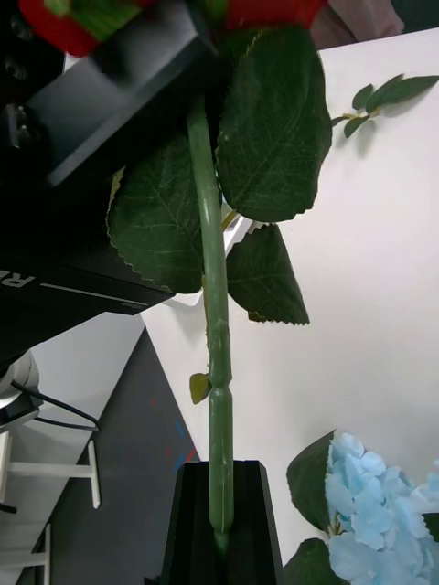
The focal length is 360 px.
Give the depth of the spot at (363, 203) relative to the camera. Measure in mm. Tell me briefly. Looks like 489 millimeters.
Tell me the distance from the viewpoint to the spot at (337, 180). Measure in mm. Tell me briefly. About 544 millimeters.
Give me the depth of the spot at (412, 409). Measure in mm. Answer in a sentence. It's 358 millimeters away.
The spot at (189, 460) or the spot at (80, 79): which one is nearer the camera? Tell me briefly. Closer: the spot at (80, 79)
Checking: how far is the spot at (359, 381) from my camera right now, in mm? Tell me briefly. 415 millimeters from the camera.
